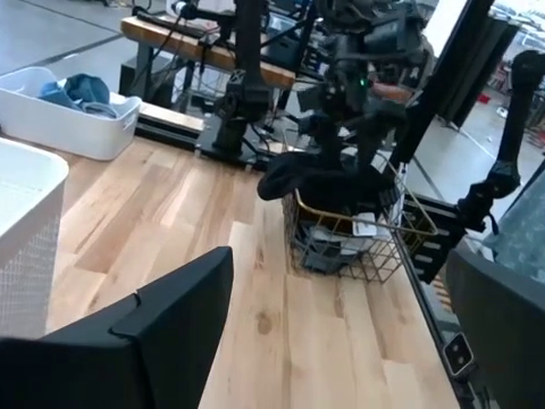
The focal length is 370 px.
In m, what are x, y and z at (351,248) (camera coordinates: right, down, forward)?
(0.127, 0.070, 0.577)

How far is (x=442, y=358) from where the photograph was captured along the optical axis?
1.597 feet

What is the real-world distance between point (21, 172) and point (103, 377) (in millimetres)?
246

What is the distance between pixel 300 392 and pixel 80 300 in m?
0.263

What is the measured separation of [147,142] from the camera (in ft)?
2.529

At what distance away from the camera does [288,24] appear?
183.1 cm

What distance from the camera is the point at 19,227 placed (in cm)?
19.8

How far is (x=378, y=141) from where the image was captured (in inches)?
20.32

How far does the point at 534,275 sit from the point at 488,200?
1906mm

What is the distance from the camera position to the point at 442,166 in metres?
3.833

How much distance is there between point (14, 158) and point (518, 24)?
5.293m

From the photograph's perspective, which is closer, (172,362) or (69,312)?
(172,362)

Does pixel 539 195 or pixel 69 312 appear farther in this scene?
pixel 539 195

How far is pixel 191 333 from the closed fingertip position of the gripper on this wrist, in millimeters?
47

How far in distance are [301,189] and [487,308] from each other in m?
0.486

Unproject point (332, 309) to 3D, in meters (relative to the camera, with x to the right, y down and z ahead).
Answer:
(0.086, 0.149, 0.515)

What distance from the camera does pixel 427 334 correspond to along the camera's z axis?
0.524 meters

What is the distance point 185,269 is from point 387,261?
24.18 inches

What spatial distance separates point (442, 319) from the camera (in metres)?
0.556

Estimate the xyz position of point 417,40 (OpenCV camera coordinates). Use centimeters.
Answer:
(19.6, -22.2, 47.9)

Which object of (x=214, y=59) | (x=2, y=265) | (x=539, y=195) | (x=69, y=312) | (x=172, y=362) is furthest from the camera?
(x=539, y=195)

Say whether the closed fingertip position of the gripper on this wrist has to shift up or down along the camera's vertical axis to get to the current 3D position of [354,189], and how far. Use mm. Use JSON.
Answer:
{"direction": "up", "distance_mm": 45}

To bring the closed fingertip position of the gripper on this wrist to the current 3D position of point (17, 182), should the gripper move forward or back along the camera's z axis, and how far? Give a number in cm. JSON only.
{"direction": "forward", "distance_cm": 14.7}

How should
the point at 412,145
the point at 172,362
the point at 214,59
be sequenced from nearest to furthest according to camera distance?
the point at 172,362 → the point at 412,145 → the point at 214,59

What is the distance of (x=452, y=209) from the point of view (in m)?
0.889

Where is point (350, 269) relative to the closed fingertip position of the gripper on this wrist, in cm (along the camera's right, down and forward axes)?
(11.0, 8.9, 49.6)

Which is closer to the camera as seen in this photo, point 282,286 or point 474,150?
point 282,286
